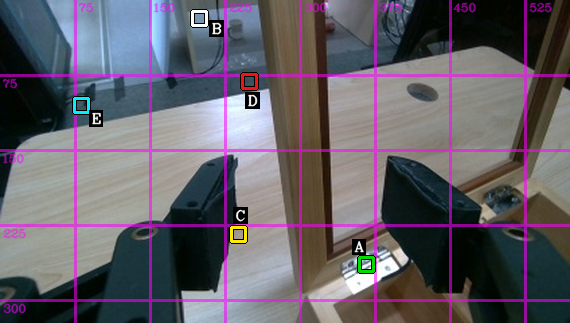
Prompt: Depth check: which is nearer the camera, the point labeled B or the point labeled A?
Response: point labeled A

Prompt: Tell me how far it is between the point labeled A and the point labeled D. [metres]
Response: 1.53

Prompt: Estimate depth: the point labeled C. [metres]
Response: 0.28

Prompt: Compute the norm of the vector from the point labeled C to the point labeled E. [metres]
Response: 1.48

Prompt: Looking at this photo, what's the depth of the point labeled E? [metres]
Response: 1.38

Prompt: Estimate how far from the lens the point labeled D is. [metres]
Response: 1.61

